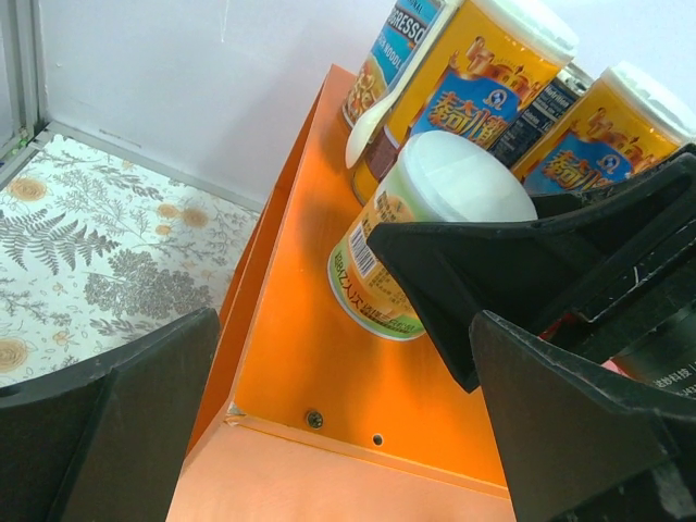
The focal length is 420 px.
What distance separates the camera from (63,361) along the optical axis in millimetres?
461

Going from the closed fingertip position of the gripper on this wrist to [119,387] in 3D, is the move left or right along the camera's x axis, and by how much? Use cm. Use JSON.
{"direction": "left", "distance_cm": 4.6}

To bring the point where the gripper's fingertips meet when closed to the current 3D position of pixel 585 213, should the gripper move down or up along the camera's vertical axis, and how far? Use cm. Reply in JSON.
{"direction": "up", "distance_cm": 3.4}

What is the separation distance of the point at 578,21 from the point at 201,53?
19.04 inches

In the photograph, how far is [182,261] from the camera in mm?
605

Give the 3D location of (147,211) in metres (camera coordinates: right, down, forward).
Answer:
(-0.304, -0.083, 0.628)

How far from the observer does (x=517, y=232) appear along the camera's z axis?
5.47 inches

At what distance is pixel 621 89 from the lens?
9.14 inches

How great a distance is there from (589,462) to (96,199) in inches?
26.63

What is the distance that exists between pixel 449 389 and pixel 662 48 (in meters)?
0.573

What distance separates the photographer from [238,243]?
674 millimetres

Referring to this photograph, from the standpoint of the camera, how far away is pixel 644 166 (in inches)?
9.61

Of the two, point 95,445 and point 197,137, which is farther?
point 197,137

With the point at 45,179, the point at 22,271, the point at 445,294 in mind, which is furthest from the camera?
the point at 45,179

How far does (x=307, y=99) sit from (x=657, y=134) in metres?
0.471

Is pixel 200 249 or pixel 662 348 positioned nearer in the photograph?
pixel 662 348

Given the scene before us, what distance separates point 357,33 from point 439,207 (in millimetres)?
455

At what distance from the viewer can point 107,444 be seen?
8.6cm

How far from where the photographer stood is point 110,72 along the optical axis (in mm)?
594

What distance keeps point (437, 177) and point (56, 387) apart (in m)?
0.151

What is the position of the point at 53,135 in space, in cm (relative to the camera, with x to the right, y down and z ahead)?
(-44.9, -19.9, 63.1)

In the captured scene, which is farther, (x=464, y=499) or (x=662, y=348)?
(x=464, y=499)

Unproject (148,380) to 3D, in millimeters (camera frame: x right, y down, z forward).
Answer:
(-50, 28, 103)

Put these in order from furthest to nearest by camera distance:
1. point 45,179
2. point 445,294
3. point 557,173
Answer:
point 45,179, point 557,173, point 445,294

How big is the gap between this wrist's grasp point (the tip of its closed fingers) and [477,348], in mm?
48

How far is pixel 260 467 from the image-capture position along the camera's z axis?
212 millimetres

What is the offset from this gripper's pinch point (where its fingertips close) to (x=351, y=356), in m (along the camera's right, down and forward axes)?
(0.004, 0.026, 0.064)
